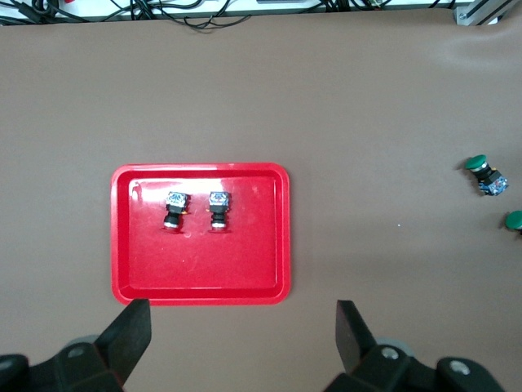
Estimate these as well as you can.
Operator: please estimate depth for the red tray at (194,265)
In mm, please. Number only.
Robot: 616
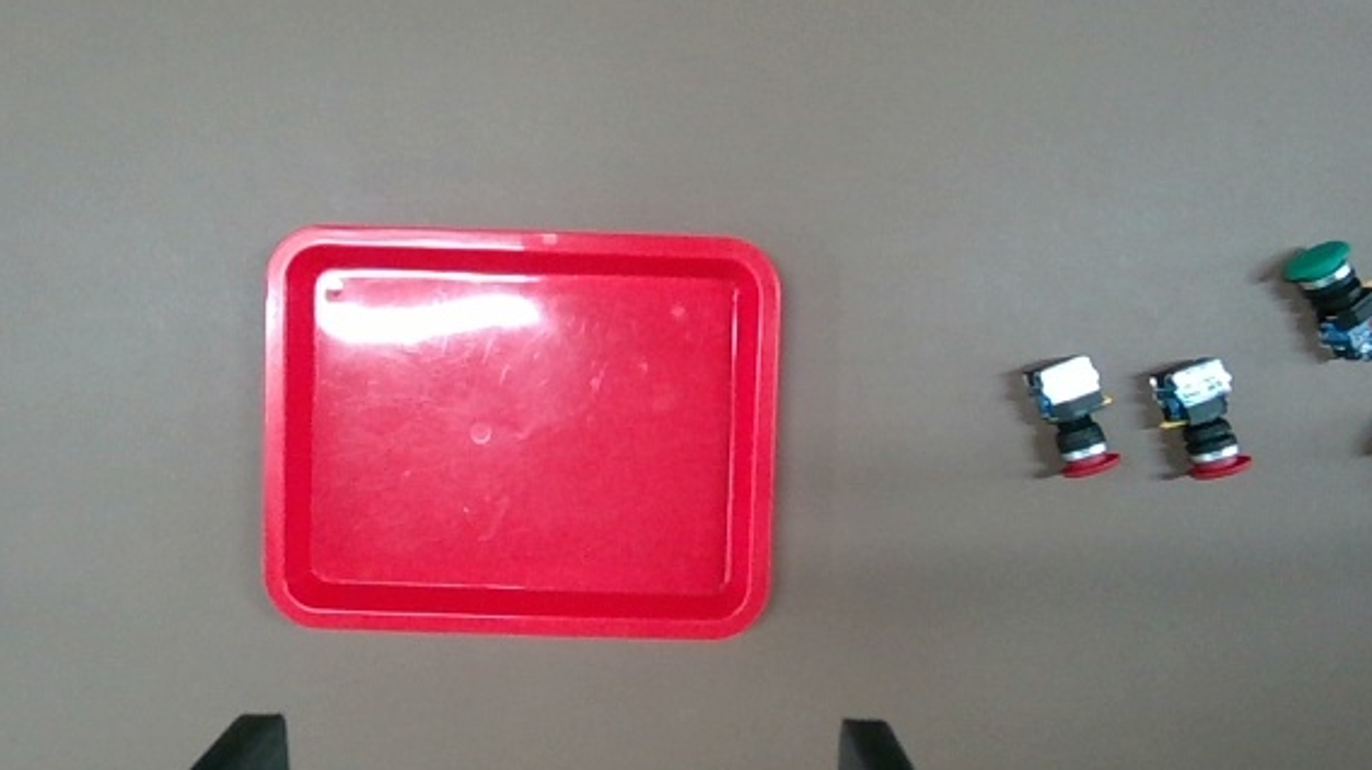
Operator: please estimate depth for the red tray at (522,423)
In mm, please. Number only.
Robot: 639
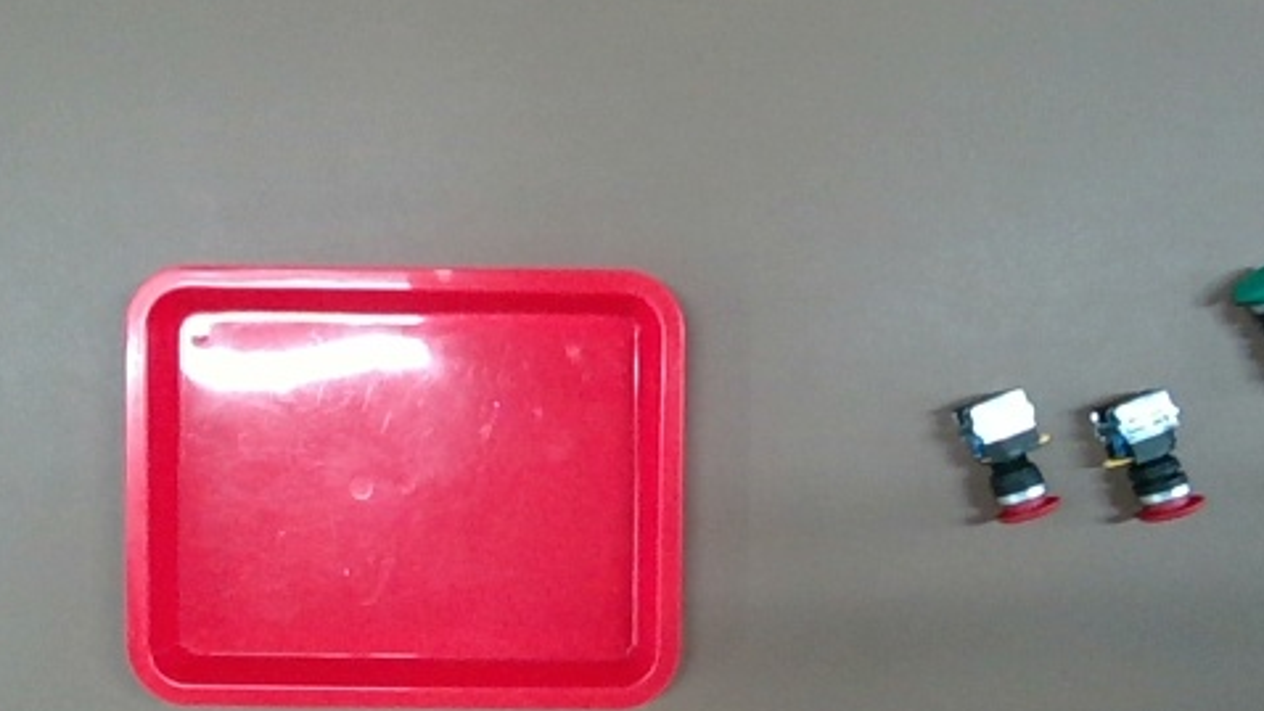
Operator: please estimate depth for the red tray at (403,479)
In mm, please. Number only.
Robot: 642
